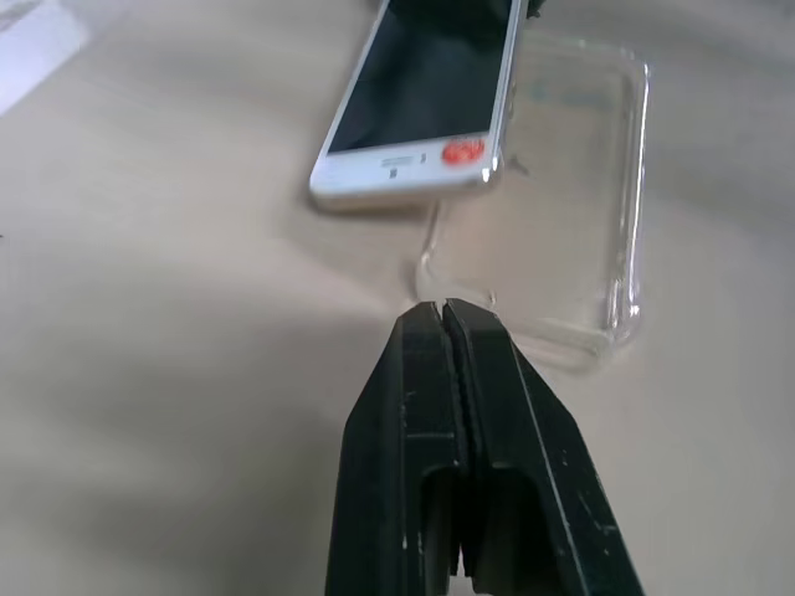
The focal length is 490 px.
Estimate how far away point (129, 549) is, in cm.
9.4
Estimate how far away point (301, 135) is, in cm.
15.6
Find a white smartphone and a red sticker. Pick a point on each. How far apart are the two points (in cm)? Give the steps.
White smartphone: at (415, 133), depth ≈ 14.1 cm
Red sticker: at (460, 152), depth ≈ 13.3 cm
Difference in the image plane ≈ 1.4 cm
Depth difference = 14.1 − 13.3 = 0.8 cm
Total distance = √(difference in the image plane² + depth difference²) = √(1.4² + 0.8²) = 1.6 cm
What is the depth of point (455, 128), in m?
0.138
